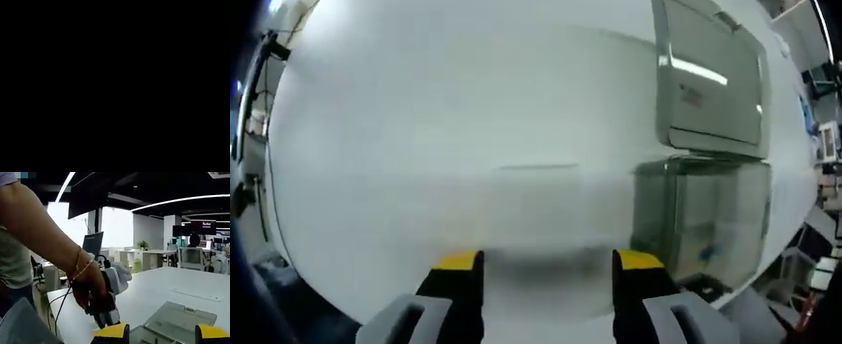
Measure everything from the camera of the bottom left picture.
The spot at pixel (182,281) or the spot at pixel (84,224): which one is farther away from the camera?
spot at pixel (84,224)
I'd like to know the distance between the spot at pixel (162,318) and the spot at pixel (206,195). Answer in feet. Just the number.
13
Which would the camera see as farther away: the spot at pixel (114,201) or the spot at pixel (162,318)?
spot at pixel (114,201)
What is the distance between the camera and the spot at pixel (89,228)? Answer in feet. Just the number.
15
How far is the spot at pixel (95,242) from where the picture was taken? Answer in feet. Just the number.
3
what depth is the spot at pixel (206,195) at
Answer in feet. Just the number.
9
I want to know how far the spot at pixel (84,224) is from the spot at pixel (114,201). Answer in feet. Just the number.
5
